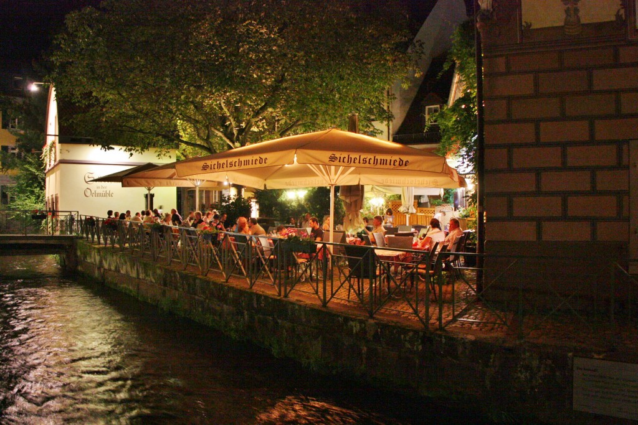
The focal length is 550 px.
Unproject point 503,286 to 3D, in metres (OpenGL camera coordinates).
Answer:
(2.54, -1.02, -7.59)

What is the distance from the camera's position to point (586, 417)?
18.1ft

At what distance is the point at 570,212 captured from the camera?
7.91 m

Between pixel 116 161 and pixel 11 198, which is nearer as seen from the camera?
pixel 116 161

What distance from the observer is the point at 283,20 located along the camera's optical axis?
52.0 ft

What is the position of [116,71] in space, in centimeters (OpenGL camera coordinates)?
(-601, 420, -1638)

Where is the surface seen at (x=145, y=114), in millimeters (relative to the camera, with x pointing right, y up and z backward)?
(-5636, 3198, -17906)

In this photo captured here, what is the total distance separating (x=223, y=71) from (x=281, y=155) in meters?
8.10

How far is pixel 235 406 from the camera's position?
648cm

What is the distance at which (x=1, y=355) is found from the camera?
8641 millimetres

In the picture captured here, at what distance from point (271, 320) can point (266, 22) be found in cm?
1013

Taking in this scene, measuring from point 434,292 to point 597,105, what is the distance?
352 cm

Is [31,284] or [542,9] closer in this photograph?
[542,9]

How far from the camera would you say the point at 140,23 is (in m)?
16.0

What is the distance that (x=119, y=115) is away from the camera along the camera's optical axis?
18.3m

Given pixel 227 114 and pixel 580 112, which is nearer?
pixel 580 112

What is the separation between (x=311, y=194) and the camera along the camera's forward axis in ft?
66.4

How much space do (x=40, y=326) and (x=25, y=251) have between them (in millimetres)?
11268

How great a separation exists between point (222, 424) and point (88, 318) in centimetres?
649

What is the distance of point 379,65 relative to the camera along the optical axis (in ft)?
56.9

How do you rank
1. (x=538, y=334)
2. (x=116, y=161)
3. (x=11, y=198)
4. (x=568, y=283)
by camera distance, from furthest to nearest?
1. (x=11, y=198)
2. (x=116, y=161)
3. (x=568, y=283)
4. (x=538, y=334)

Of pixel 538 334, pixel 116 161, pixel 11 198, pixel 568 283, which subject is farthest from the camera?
pixel 11 198

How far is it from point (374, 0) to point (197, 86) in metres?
6.20
